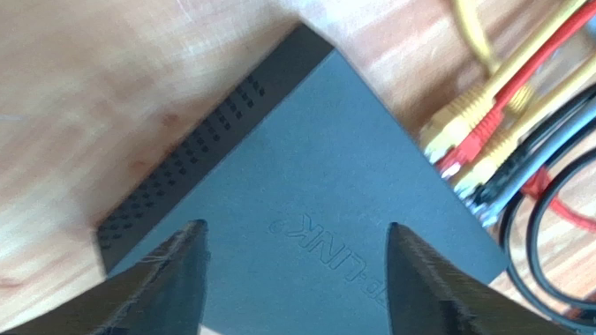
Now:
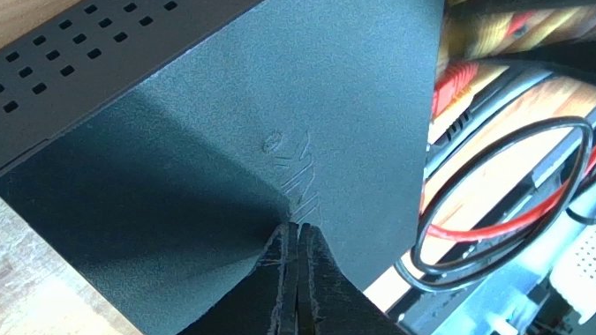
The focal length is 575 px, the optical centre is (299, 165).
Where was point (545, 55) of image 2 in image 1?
moved
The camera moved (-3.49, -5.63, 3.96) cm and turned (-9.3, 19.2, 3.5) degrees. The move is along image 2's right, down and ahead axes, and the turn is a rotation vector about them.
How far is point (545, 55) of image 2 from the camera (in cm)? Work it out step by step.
Same point in image 1: it moved, so can't triangulate
Depth ≈ 14.6 cm
